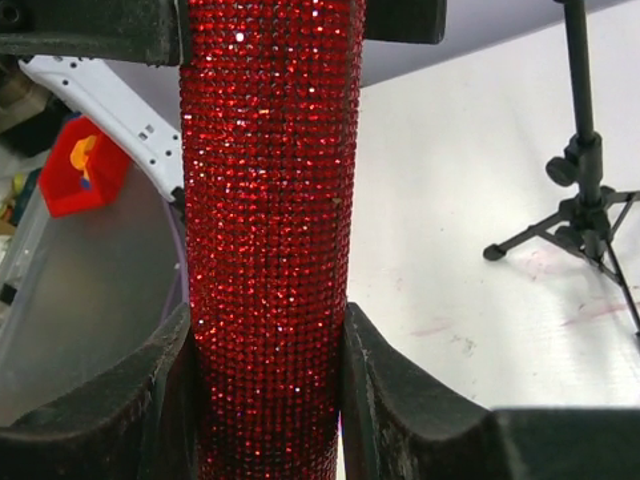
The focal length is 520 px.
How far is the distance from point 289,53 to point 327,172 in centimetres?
2.3

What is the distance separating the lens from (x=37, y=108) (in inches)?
97.26

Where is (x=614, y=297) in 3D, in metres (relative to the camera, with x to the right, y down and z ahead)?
(0.250, 0.049, 0.454)

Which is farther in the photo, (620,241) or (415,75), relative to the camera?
(415,75)

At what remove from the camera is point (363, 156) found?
2.223ft

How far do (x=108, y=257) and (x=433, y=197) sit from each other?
1.626ft

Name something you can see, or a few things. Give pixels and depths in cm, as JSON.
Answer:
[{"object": "red bin", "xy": [81, 164], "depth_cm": 88.4}]

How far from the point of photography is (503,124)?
24.04 inches

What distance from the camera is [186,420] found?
0.103 m

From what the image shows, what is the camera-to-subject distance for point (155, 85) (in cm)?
83.1

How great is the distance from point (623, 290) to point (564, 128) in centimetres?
21.2

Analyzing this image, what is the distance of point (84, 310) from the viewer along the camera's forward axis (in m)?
0.738

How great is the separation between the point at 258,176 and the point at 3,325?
868 mm

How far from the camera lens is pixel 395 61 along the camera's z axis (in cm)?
76.9

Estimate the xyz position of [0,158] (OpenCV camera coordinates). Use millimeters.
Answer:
(-1690, -430, 2666)

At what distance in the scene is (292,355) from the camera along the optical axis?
0.108m

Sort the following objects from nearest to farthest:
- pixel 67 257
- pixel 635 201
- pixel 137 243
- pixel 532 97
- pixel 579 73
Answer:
pixel 579 73 < pixel 635 201 < pixel 532 97 < pixel 137 243 < pixel 67 257

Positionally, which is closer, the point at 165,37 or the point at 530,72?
the point at 165,37
